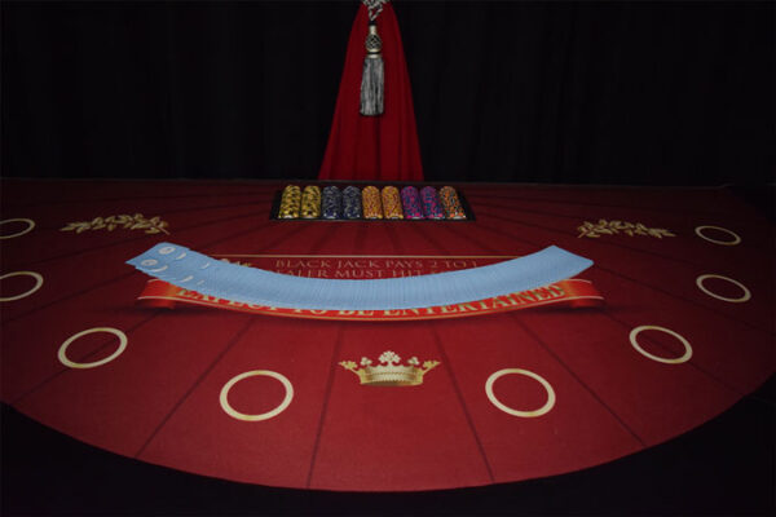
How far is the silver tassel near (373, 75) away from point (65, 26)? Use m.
0.99

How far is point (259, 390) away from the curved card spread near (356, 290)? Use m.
0.29

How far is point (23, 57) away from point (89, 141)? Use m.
0.29

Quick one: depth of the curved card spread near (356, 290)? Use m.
1.26

